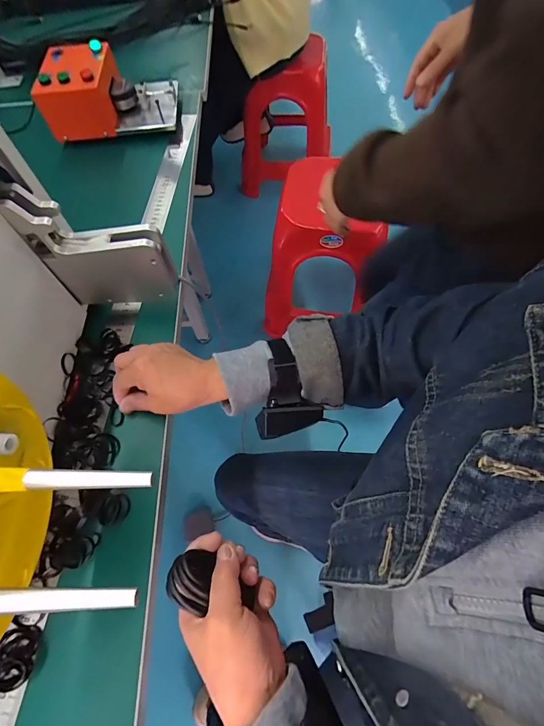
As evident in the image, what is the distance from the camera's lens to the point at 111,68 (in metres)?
0.628

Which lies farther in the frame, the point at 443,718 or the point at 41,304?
the point at 41,304

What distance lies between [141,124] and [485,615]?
0.816 meters

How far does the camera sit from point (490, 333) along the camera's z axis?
22.1 cm

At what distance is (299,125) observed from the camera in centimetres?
177.5

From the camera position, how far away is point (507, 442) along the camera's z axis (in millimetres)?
162

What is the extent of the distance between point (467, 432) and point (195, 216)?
1.804 metres

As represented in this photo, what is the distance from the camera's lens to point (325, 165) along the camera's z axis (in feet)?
3.263

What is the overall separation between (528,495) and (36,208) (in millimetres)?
422

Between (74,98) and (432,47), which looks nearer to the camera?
(432,47)

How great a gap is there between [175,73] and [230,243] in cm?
116.4

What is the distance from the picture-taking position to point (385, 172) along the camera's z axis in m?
0.326

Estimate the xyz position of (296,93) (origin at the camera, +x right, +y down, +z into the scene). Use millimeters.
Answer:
(93, -1035, 1339)

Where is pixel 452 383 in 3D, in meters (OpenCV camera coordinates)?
(0.122, 0.014, 0.236)

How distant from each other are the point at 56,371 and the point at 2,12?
1153 mm

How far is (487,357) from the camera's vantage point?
0.220 metres

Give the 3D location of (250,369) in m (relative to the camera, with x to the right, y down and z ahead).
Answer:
(-0.022, 0.007, 0.351)

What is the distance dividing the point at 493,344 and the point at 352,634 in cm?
25.2

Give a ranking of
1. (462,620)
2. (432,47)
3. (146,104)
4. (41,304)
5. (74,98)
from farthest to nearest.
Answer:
(146,104)
(74,98)
(432,47)
(41,304)
(462,620)

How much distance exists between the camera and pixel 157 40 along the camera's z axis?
0.797 m

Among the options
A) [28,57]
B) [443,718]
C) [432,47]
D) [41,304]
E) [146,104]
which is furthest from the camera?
[28,57]

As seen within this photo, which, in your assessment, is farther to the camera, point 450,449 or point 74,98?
point 74,98

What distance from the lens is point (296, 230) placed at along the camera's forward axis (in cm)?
94.3
